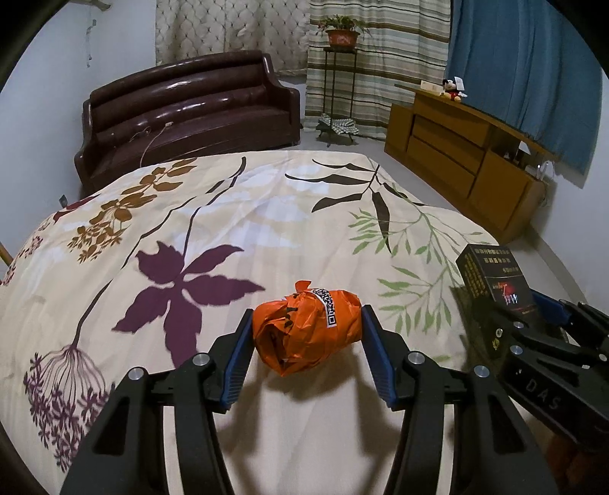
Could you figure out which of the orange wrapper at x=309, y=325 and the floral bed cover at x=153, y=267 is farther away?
The floral bed cover.
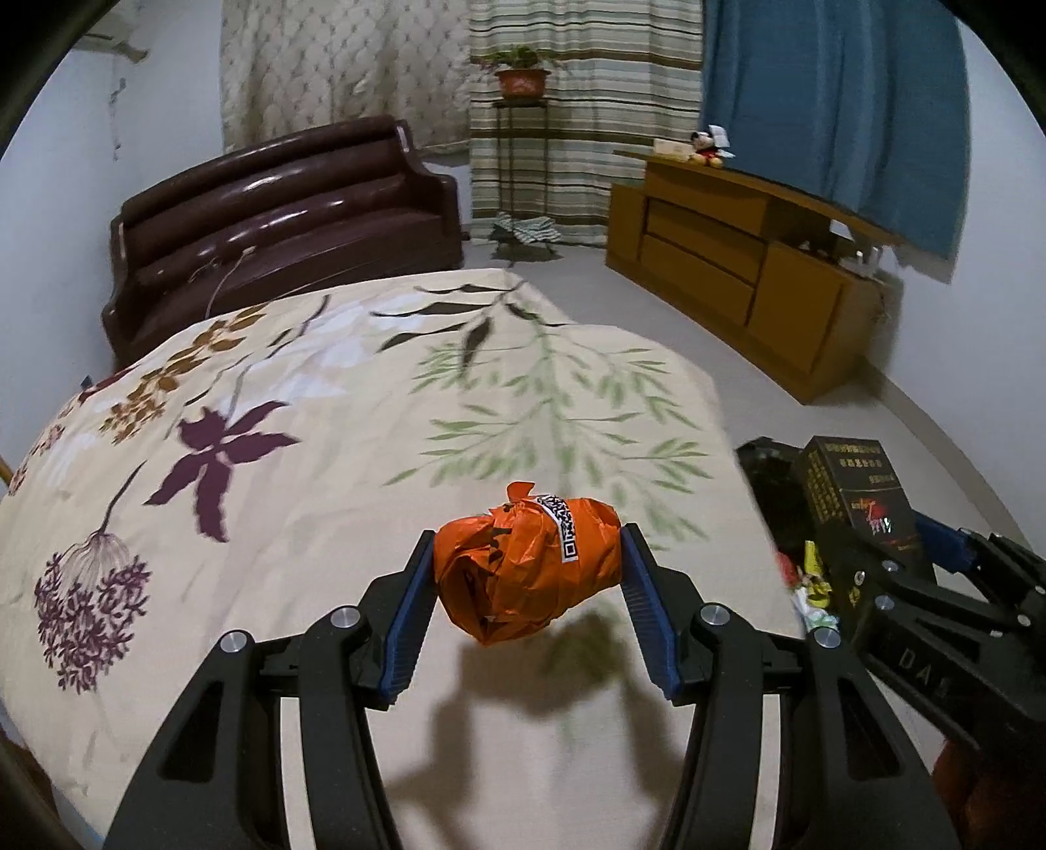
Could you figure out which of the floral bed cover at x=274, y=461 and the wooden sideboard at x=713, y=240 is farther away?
The wooden sideboard.
